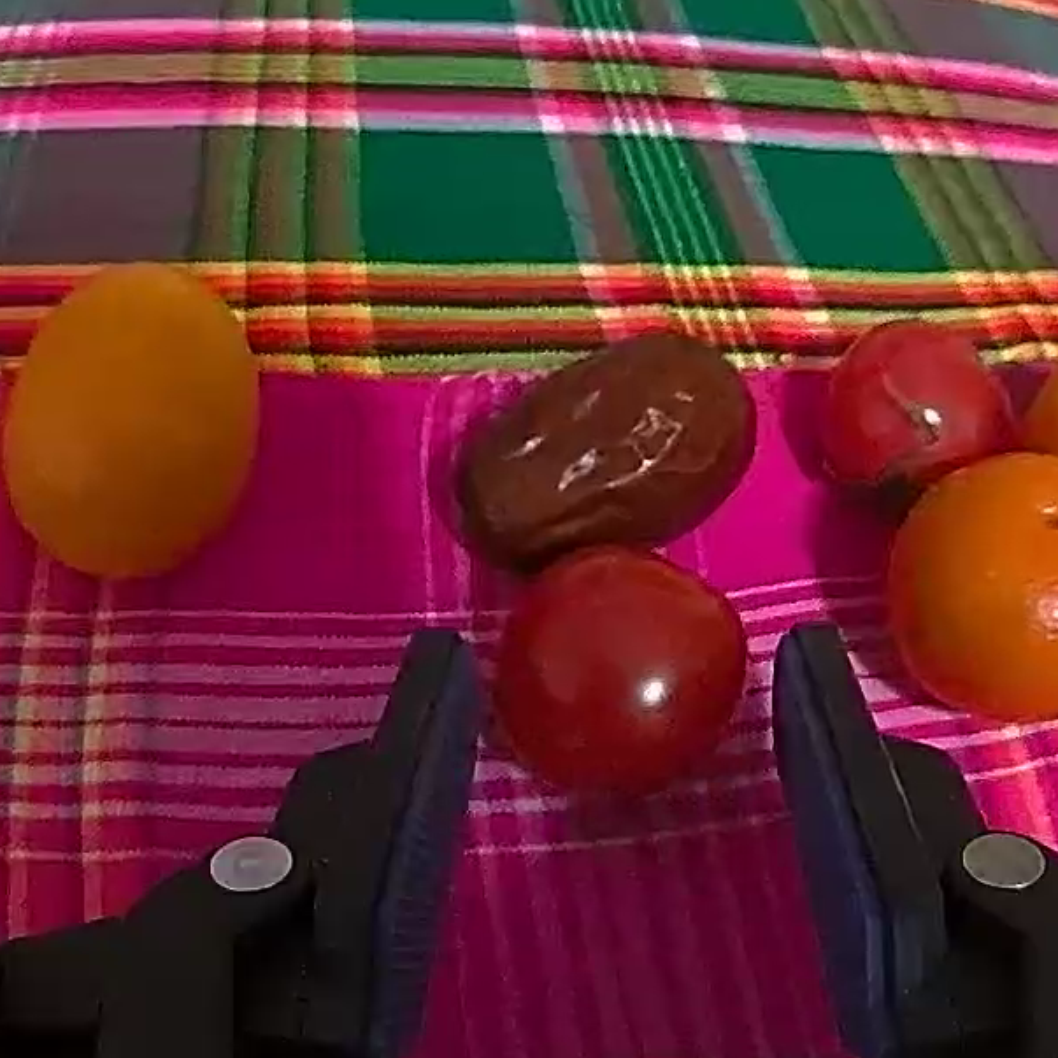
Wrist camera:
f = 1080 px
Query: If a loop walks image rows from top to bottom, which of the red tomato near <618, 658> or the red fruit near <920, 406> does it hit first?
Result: the red fruit
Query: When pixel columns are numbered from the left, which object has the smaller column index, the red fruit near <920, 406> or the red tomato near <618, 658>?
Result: the red tomato
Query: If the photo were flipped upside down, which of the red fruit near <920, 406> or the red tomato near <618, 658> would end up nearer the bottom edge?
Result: the red fruit
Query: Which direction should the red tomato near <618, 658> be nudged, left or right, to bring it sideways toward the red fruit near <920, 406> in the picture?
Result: right
